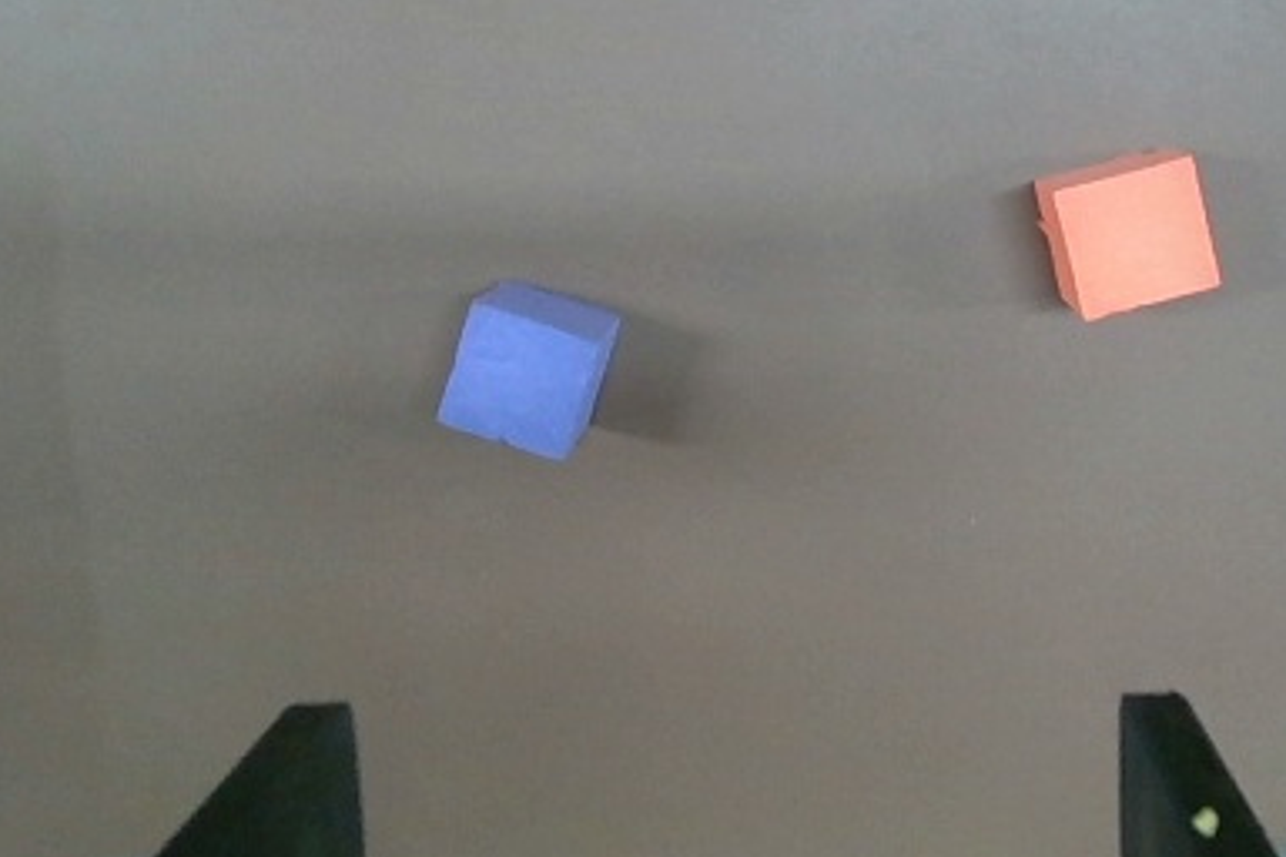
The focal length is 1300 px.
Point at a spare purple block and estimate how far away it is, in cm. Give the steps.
Location: (527, 369)
Endpoints: (508, 443), (555, 293)
Apparent size = √((555 − 508)² + (443 − 293)²) = 157 px
True size ≈ 7.2 cm
Distance = focal length × true size / apparent size = 1300 × 7.2 / 157 = 59.6 cm
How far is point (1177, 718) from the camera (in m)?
0.140
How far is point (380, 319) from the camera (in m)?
0.632
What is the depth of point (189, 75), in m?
0.617
